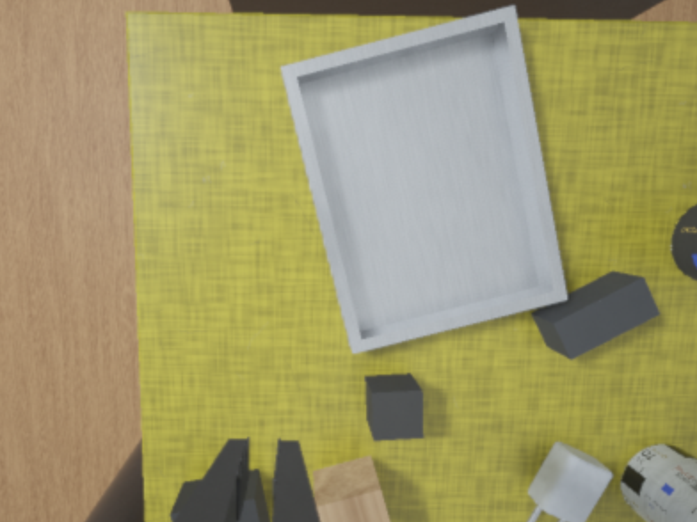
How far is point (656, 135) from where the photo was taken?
0.325 meters

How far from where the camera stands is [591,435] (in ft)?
1.127

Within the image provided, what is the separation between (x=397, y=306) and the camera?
0.316 meters

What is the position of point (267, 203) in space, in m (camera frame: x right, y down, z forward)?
(-0.052, -0.036, 0.303)

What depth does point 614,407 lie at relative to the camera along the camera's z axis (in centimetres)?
34.3

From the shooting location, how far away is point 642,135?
32.4cm

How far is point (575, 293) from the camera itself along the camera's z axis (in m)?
0.325

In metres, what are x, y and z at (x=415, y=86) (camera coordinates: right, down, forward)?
(0.038, -0.105, 0.303)

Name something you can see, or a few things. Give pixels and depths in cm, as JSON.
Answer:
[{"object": "plug", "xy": [568, 487], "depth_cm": 31.8}, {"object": "block", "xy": [596, 313], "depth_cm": 30.3}, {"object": "tray", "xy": [427, 180], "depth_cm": 31.0}, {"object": "cube", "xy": [393, 407], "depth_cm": 29.4}]

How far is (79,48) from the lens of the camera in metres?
1.076

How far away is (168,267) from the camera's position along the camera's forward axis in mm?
300
